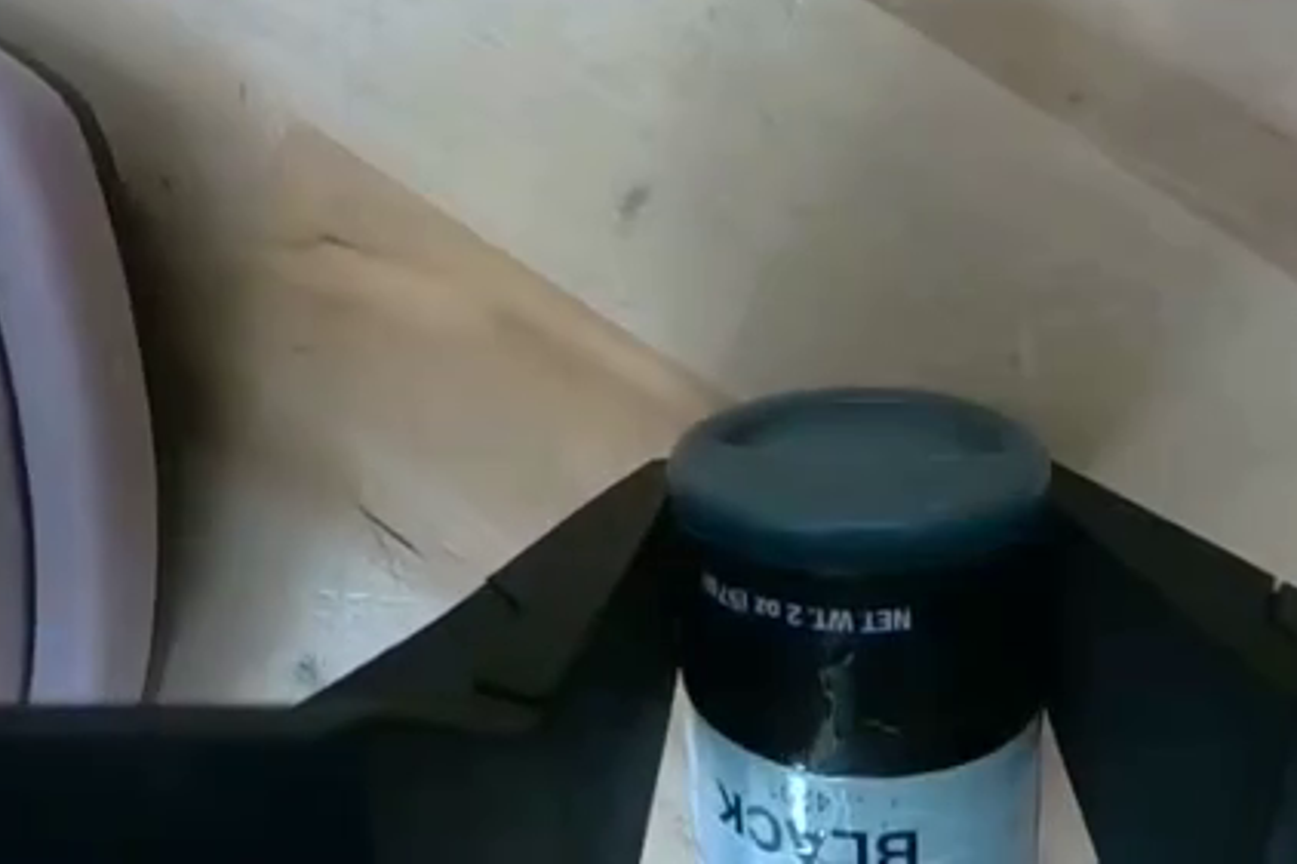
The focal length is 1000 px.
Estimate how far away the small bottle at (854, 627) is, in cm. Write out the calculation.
True size ≈ 3.1 cm
Endpoints: (683, 627), (1043, 627)
Size in pixels = 1043 - 683 = 360 px
Distance = focal length · true size / size in pixels = 1000 · 3.1 / 360 = 8.6 cm
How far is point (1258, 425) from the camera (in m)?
0.103
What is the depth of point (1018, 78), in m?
0.099
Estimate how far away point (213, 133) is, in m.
0.110
